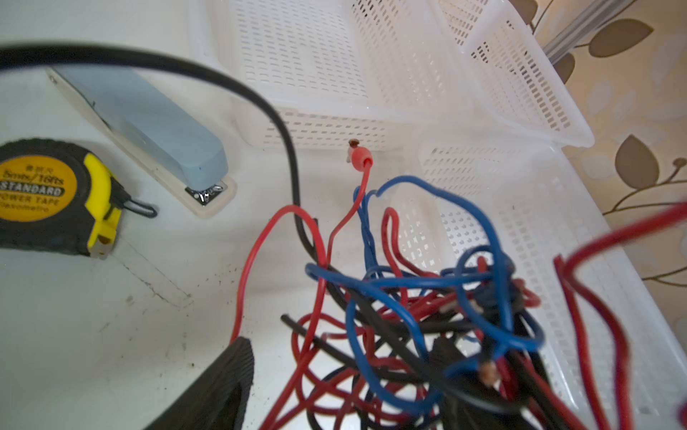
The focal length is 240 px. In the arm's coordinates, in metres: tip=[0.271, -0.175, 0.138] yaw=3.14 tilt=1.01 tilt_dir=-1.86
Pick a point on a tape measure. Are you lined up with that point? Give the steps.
Tape measure: at (63, 196)
Where the gripper would land if it went straight down: (340, 353)
Offset right in the picture: about -0.151 m
Offset up in the picture: about 0.085 m
Picture right, in the arm's axes = (cos(yaw), sin(yaw)) = (cos(3.14), sin(3.14)) = (-1.000, 0.002)
Picture up, in the arm's axes = (-sin(yaw), cos(yaw)) = (-0.002, -1.000)
Move = offset right * picture right + offset up * picture up = -0.151 * (-1.000, 0.002) + 0.085 * (-0.002, -1.000) = (0.151, -0.085) m
Target = tip + move = (0.271, -0.175) + (0.151, -0.085) = (0.422, -0.260) m
Distance to move = sqrt(0.151^2 + (-0.085)^2) = 0.173 m
Lined up (within 0.02 m)? 0.173 >= 0.02, so no
